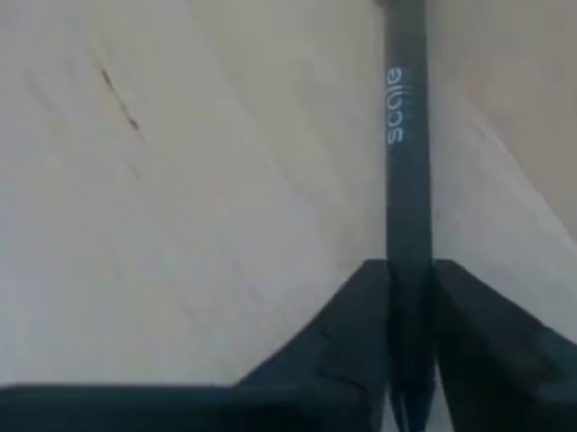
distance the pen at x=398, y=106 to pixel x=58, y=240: 8.1 centimetres
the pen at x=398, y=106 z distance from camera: 10.4 centimetres
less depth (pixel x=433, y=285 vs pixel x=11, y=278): pixel x=433, y=285
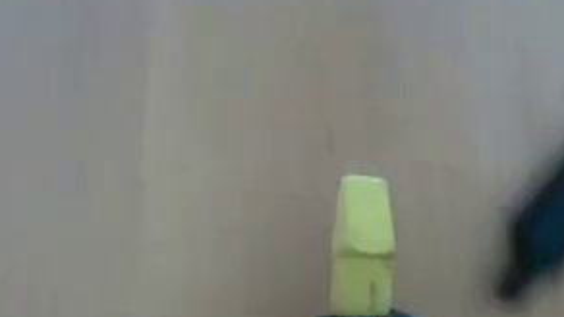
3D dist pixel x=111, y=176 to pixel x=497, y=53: 9.1 centimetres
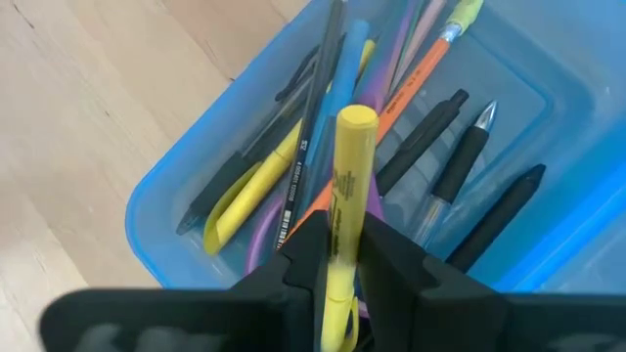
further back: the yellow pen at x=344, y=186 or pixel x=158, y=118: pixel x=158, y=118
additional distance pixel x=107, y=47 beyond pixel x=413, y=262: 12.0 centimetres
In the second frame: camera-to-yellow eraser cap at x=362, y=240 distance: 10.8 centimetres
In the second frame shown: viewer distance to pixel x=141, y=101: 13.9 centimetres
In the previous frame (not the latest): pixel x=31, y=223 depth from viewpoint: 12.7 centimetres
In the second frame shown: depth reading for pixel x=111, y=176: 13.1 centimetres
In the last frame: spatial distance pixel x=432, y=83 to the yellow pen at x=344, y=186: 10.9 centimetres
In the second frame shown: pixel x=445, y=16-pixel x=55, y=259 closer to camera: pixel x=55, y=259
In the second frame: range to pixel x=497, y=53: 14.7 centimetres
